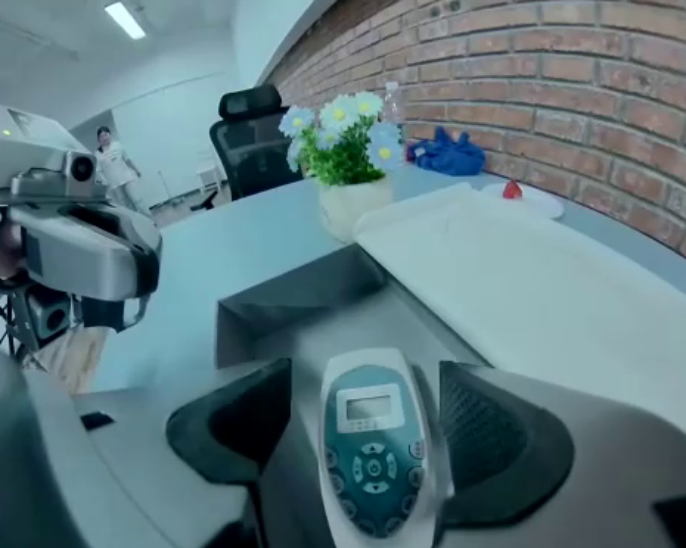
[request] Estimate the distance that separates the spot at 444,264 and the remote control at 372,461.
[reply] 115 mm
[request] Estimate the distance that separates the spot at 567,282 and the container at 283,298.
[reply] 196 mm
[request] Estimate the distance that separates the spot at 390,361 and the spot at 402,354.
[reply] 9 mm
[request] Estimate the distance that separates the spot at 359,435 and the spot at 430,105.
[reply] 770 mm
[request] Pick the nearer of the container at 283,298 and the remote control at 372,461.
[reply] The remote control
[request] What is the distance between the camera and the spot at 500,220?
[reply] 151 mm
